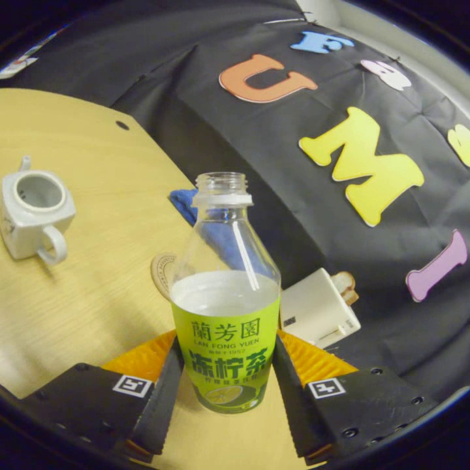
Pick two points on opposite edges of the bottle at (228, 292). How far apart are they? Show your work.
Real size: about 5.6 cm
Endpoints: (170, 292), (280, 292)
Apparent size = 280 - 170 = 110 px
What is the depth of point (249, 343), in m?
0.094
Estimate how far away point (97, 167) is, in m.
0.338
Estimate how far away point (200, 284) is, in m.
0.096
